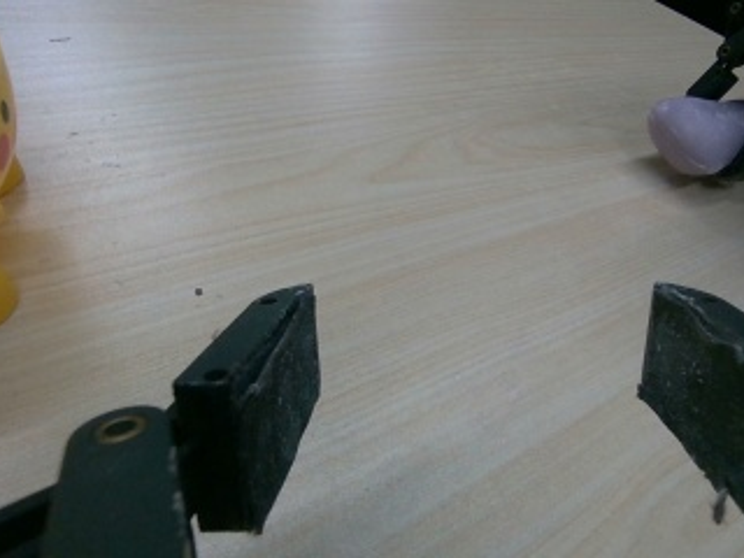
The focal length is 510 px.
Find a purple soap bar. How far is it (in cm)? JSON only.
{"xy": [703, 129], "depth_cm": 27.3}
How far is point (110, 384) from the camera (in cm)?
13.7
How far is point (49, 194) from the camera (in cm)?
18.0
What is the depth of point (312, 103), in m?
0.27
